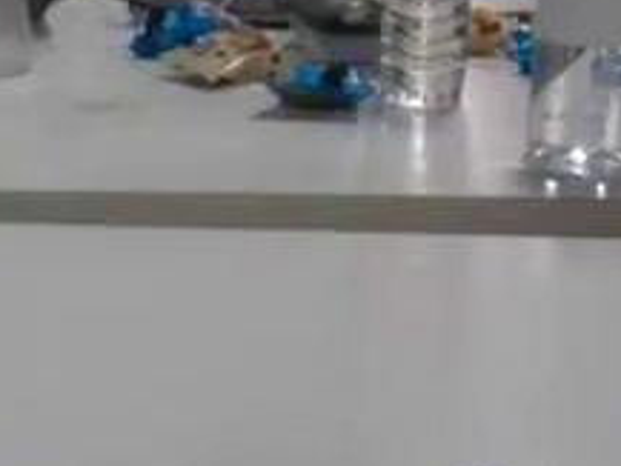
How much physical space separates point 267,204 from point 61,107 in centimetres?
22.7

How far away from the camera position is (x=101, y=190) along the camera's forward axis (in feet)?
1.682

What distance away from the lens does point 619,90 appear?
1.632 feet

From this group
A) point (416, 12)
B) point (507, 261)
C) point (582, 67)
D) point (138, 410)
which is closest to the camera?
point (138, 410)

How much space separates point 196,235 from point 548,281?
164 mm

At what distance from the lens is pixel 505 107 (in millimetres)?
663

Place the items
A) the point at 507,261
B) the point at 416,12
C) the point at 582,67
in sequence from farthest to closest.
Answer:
the point at 416,12, the point at 582,67, the point at 507,261

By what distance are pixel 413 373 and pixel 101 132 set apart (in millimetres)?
351

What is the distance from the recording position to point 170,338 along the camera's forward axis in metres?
0.355

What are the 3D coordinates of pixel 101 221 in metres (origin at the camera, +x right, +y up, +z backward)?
(-0.108, 0.004, -0.517)

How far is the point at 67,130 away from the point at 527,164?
0.936 ft

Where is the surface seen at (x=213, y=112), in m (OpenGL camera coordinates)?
(-0.062, 0.077, -0.653)

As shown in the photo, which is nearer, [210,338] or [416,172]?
[210,338]

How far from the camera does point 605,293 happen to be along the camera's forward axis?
14.95 inches

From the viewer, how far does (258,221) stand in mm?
507

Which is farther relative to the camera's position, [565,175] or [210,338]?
[565,175]

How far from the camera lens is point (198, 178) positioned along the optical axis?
1.736 ft

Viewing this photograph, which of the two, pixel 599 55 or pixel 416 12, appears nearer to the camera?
pixel 599 55

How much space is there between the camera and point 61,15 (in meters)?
1.000

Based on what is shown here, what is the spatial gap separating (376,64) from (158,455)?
525 millimetres

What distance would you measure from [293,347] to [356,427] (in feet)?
0.191

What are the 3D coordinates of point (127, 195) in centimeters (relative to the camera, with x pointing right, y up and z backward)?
(-9.3, 1.7, -51.2)

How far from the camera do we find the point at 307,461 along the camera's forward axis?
281 mm
